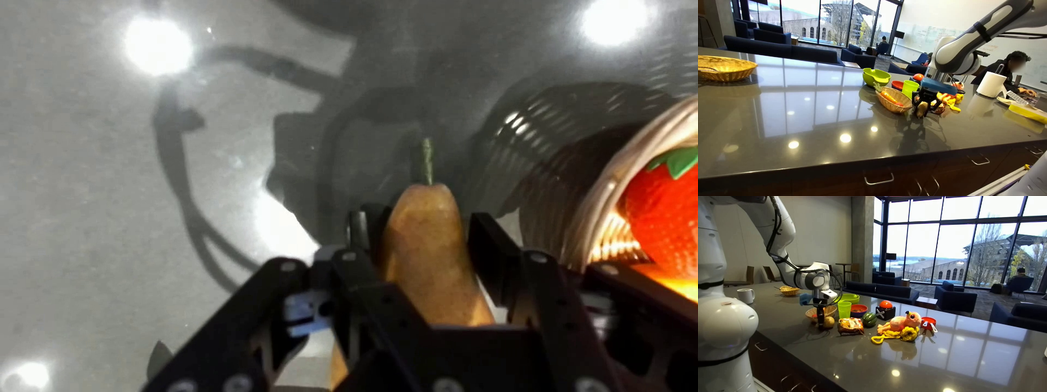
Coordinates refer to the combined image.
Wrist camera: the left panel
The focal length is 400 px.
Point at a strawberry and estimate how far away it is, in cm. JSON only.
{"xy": [665, 217], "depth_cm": 14.3}
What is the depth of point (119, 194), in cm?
17.4
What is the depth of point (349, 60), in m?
0.161
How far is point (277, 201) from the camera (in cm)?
17.7
